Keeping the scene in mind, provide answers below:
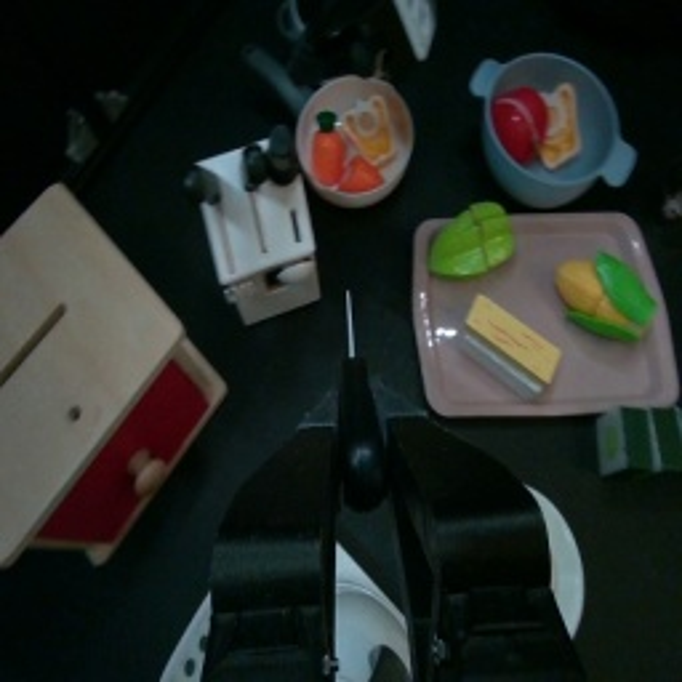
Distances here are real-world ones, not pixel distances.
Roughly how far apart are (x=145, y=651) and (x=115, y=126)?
39.2 cm

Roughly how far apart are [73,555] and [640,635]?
454 millimetres

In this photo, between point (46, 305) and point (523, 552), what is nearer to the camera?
point (523, 552)

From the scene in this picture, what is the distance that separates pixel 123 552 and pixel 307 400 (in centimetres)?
18.0

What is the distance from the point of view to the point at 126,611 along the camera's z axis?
1.096ft

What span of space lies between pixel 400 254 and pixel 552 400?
0.171 metres

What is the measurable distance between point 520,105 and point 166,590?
45.6 centimetres

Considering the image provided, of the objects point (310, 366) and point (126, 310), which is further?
point (310, 366)

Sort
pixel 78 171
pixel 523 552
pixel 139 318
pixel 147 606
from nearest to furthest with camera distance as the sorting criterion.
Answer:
1. pixel 523 552
2. pixel 139 318
3. pixel 147 606
4. pixel 78 171

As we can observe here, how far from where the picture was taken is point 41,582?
0.344 meters

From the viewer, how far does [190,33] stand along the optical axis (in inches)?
19.50

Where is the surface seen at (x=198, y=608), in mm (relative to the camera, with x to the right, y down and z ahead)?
(-115, 159, 331)

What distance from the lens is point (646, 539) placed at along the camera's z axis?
329mm

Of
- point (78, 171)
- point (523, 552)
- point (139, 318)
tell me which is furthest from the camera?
point (78, 171)

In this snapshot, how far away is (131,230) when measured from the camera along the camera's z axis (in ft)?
1.431

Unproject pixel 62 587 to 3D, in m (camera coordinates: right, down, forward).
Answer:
(-0.231, 0.151, 0.342)

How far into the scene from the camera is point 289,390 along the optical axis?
380 mm

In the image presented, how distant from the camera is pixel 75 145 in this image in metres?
0.426

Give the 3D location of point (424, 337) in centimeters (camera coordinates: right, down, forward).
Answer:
(7.5, -0.5, 37.9)

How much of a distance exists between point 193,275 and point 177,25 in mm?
243

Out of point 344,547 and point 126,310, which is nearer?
point 126,310

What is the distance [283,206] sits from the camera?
0.296m

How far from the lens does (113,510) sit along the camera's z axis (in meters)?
0.309
